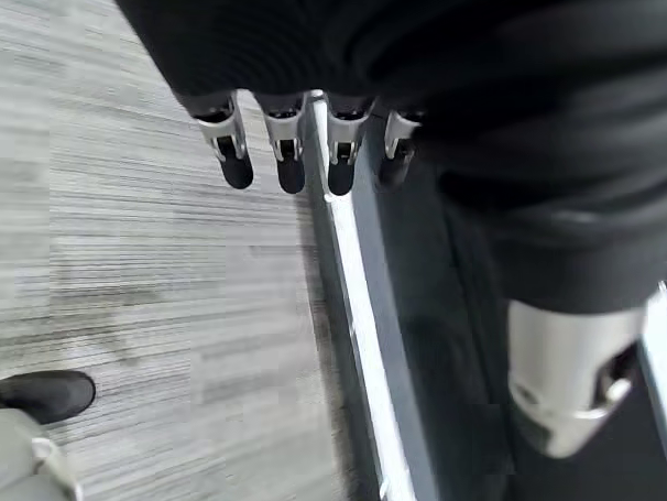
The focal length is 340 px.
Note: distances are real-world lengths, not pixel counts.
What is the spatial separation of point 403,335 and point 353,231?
8.25 inches

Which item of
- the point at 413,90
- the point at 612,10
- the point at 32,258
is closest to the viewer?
the point at 612,10

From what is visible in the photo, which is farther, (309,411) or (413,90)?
(309,411)

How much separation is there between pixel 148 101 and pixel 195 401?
1.751 ft

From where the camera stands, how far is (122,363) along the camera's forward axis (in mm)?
517

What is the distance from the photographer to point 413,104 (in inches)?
2.61

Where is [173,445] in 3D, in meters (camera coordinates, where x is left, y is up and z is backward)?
(0.246, -0.299, -0.521)

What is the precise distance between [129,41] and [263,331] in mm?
589

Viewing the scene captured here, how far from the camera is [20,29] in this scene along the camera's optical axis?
1.862 feet

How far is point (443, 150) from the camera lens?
0.066 m

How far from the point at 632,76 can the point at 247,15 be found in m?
0.059

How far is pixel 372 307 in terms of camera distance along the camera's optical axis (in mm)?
597

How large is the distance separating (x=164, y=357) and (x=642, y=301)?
1.980 feet

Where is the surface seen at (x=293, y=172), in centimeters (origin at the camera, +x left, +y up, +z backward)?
(2.2, 4.3, -19.2)

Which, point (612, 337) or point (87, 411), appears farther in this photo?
point (87, 411)

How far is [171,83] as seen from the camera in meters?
0.085

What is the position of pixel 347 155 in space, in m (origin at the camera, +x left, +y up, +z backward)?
(-0.006, 0.042, -0.155)

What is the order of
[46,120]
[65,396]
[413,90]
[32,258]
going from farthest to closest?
[46,120], [32,258], [65,396], [413,90]

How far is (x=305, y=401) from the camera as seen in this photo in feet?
2.120

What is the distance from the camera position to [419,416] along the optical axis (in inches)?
23.38

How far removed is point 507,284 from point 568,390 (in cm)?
3.5

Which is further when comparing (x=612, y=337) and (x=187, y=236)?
(x=187, y=236)

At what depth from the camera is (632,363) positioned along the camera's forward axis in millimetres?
77
